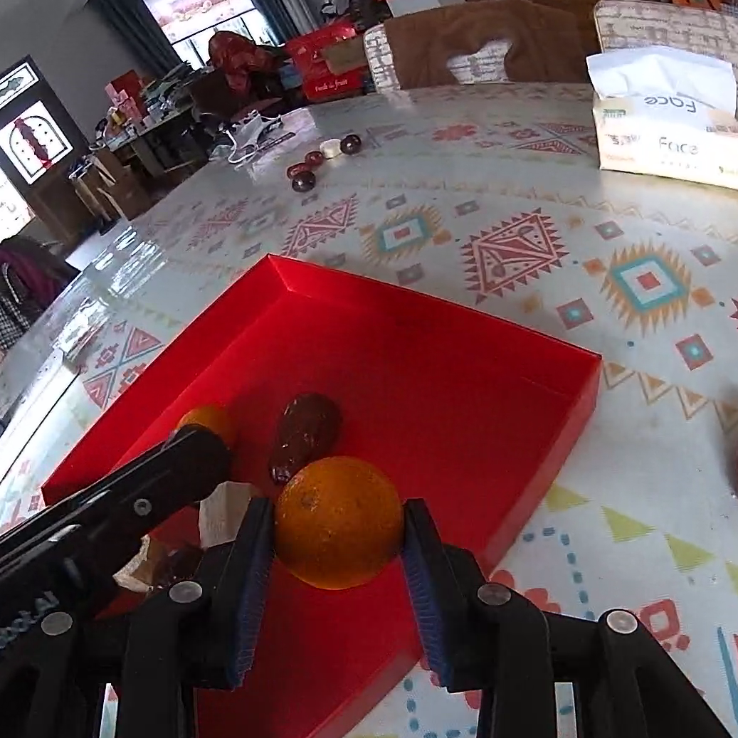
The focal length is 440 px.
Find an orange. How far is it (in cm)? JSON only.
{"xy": [340, 509], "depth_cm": 10.2}
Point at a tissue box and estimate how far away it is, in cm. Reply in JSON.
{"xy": [668, 150], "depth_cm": 21.9}
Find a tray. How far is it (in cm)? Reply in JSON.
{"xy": [471, 407], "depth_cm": 19.8}
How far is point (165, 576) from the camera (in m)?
0.174
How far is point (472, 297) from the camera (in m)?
0.247
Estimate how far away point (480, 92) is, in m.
0.493
